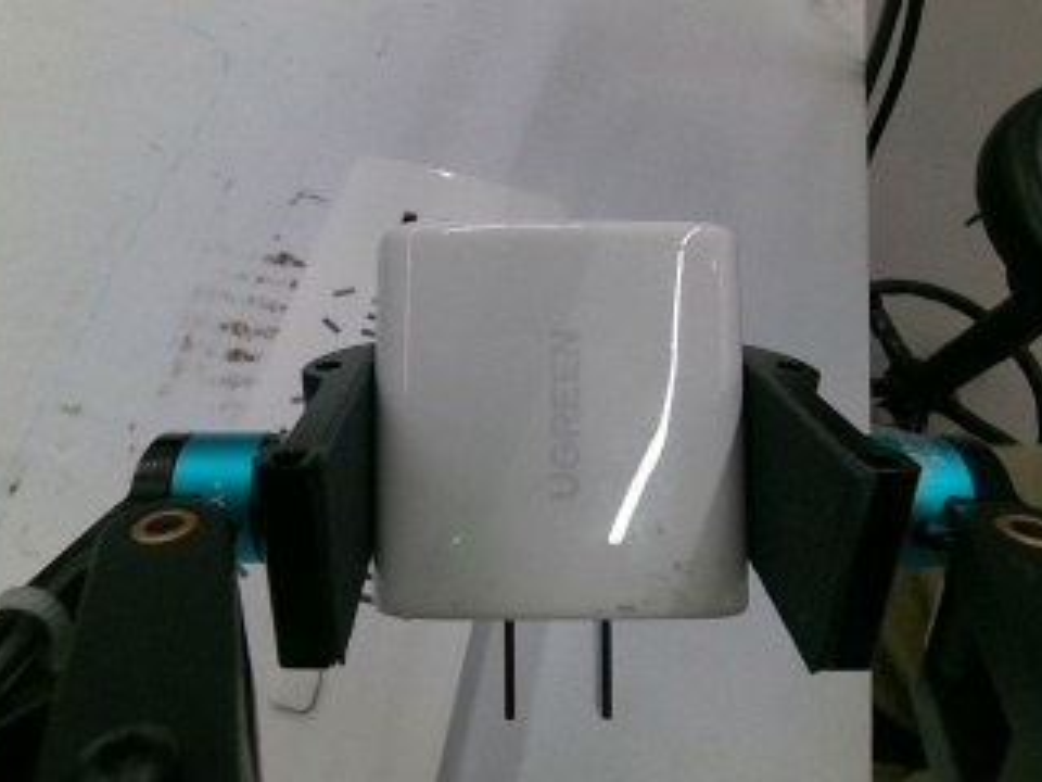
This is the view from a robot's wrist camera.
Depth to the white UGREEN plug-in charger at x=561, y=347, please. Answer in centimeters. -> 8.7
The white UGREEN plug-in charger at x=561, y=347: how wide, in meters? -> 0.046
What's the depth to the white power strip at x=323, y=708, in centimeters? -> 19.0
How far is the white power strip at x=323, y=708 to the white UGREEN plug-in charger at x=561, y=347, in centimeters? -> 14.8
